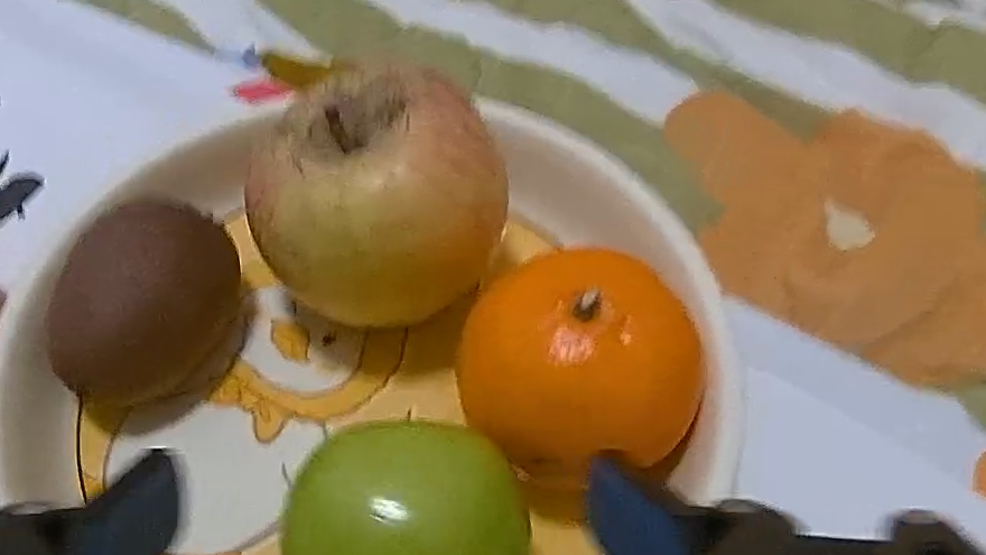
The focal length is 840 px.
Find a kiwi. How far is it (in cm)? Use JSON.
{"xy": [142, 301], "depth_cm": 21.9}
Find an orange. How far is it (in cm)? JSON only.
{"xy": [579, 351], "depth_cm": 18.5}
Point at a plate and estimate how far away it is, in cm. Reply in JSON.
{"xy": [343, 384], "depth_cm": 23.7}
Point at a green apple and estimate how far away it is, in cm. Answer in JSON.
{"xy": [406, 547], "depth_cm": 15.5}
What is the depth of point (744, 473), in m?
0.21
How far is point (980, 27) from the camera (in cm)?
54.3
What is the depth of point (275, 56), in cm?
66.3
